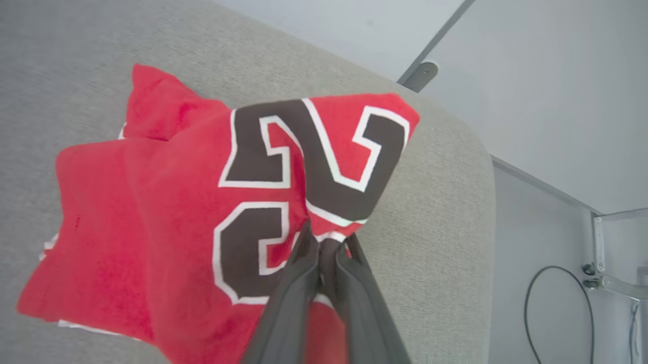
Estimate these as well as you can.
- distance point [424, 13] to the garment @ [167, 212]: 416 millimetres
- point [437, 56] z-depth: 448 millimetres
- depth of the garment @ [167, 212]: 129 millimetres
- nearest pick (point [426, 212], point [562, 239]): point [426, 212]
